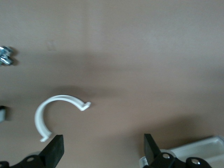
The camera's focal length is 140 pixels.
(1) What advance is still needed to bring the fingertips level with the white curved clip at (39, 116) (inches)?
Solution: Roughly 9.5in.
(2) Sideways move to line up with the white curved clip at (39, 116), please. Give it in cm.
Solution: Approximately 21.4cm left.
